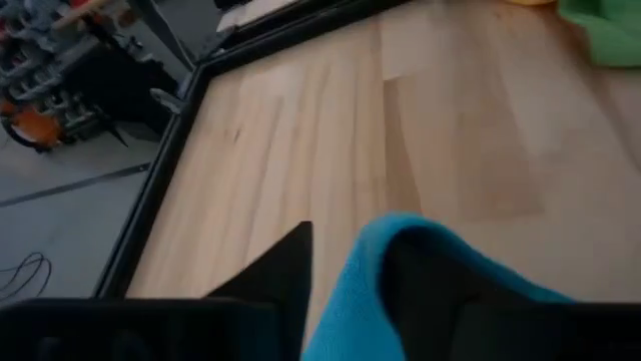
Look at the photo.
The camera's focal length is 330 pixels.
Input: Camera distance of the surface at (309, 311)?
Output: About 20.9 cm.
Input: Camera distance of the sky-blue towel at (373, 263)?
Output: About 10.5 cm.
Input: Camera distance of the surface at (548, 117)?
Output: About 20.9 cm.
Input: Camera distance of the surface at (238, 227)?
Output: About 27.6 cm.
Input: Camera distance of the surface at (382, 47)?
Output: About 32.6 cm.
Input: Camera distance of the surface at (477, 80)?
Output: About 25.0 cm.
